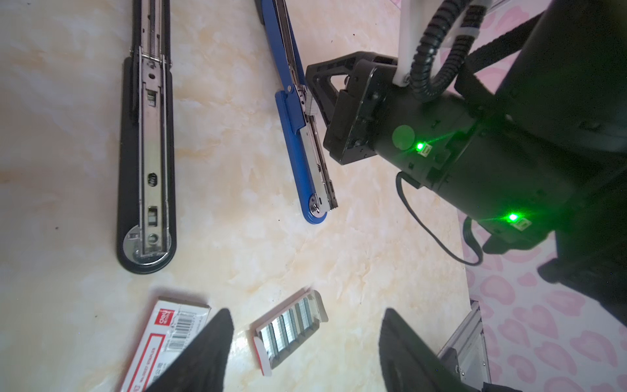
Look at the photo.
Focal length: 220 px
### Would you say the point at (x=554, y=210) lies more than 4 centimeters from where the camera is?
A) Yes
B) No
A)

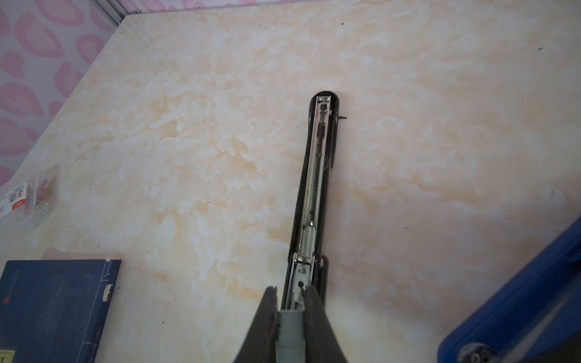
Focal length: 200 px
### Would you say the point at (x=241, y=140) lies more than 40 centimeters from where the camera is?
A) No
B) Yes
A)

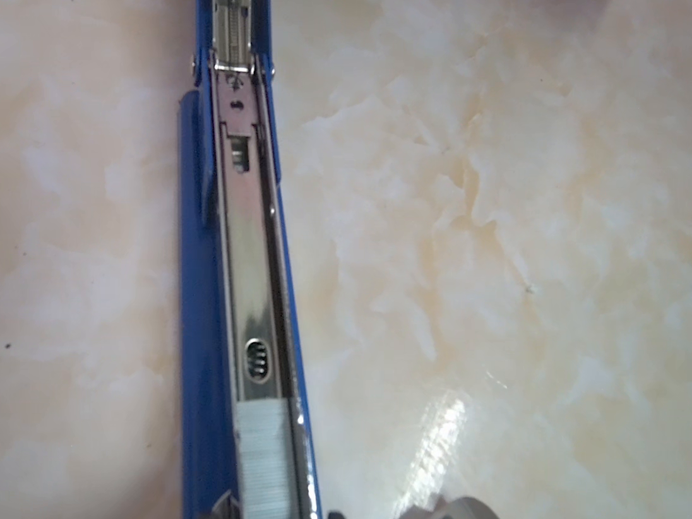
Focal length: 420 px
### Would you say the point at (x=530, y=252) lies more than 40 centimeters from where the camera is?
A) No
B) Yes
A)

